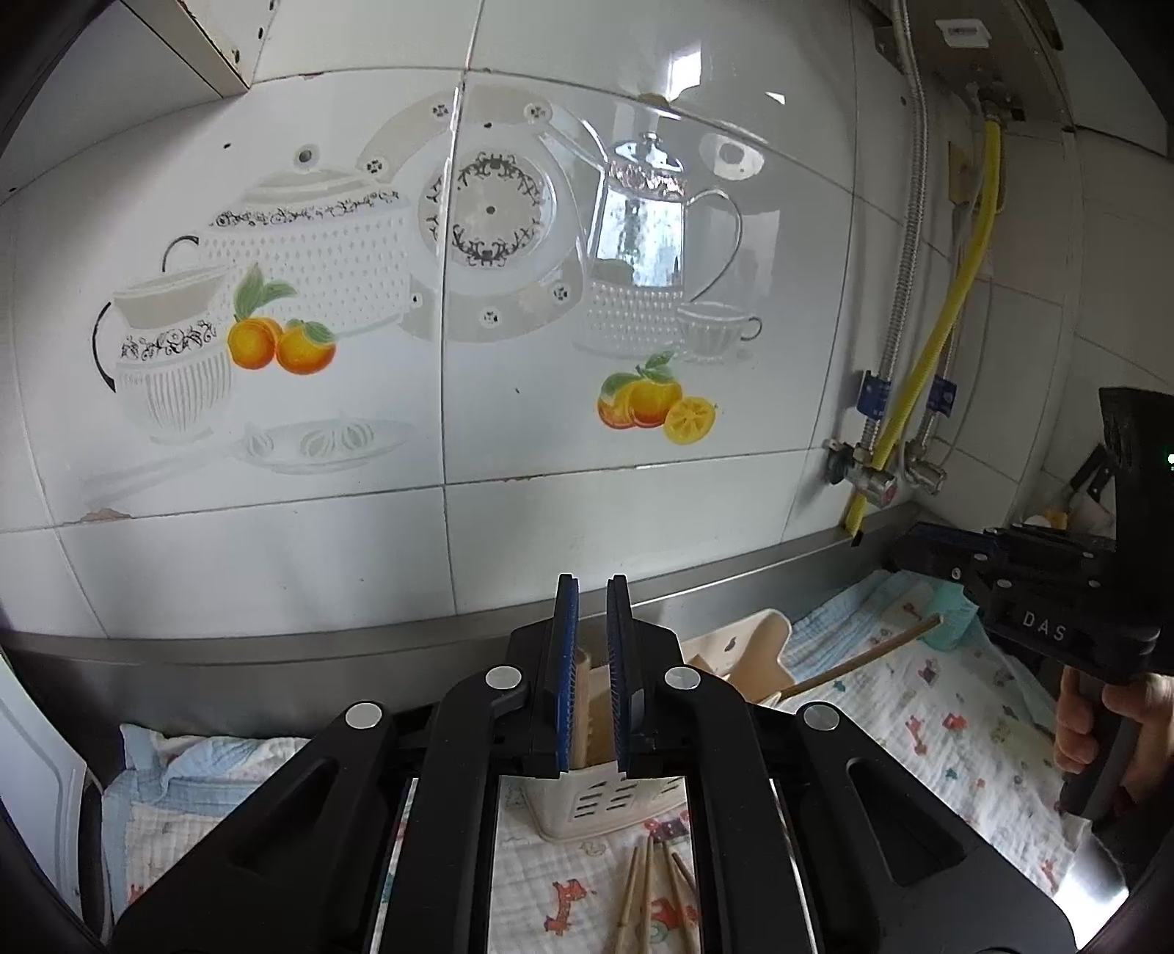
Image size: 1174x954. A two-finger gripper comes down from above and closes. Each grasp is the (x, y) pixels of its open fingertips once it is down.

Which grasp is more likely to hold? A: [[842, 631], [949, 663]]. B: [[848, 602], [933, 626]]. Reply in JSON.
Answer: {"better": "A", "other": "misses"}

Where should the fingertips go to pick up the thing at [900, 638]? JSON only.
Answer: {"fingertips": [[847, 632], [943, 666]]}

